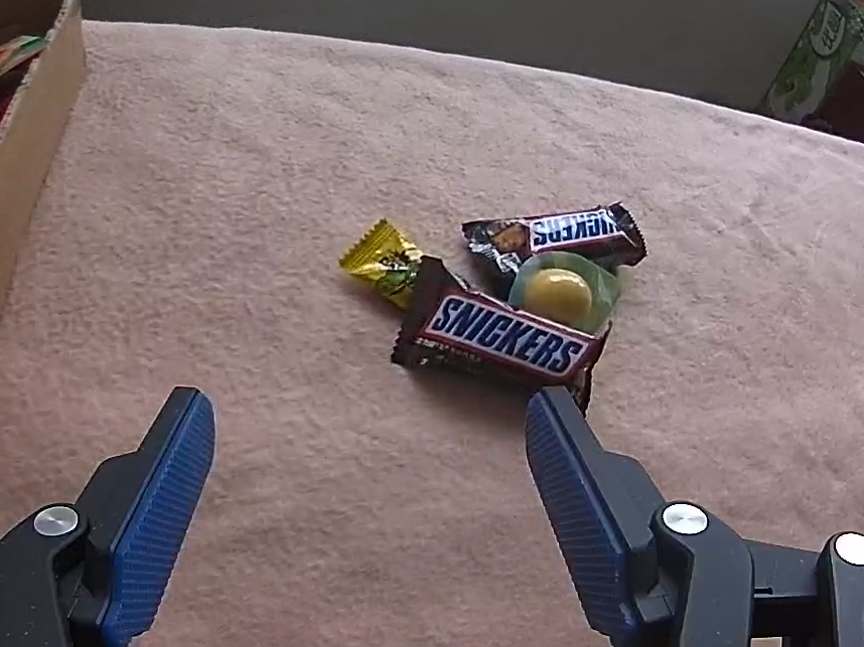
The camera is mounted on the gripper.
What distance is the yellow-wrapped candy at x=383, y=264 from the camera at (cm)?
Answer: Roughly 24.4 centimetres.
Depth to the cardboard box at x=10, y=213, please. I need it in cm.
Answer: 20.4 centimetres or so.
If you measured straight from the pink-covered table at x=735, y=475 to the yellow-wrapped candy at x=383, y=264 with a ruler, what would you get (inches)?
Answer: Close to 6.8 inches.
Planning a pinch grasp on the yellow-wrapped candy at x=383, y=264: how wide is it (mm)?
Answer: Around 27 millimetres, I'd say.
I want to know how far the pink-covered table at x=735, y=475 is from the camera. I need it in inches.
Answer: Close to 8.2 inches.
